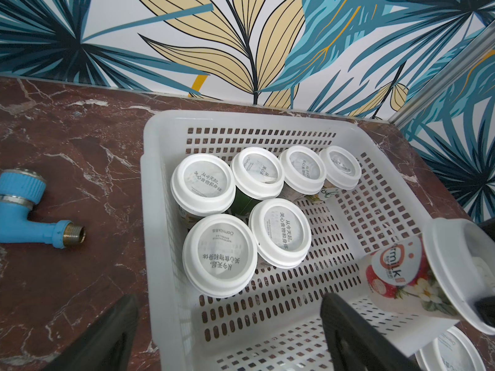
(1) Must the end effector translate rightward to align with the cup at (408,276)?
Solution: Yes
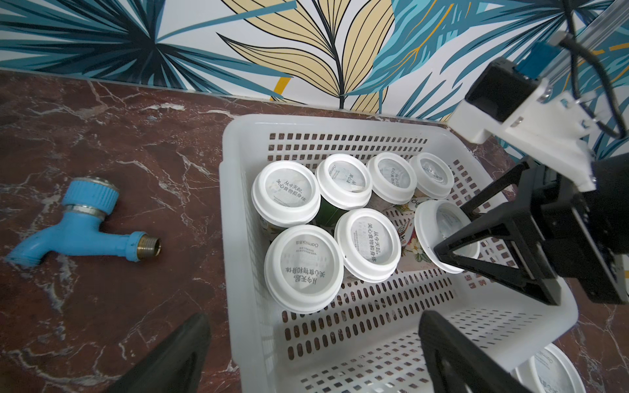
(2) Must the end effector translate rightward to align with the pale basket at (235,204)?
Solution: No
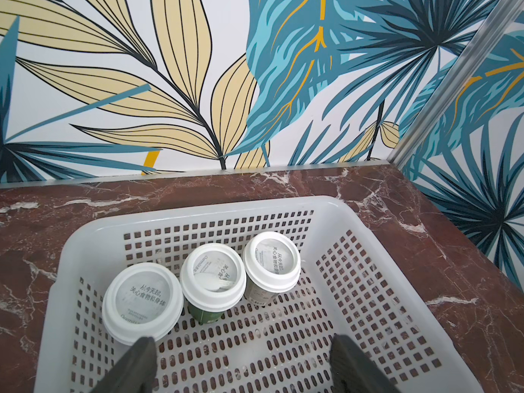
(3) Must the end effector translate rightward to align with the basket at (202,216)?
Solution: No
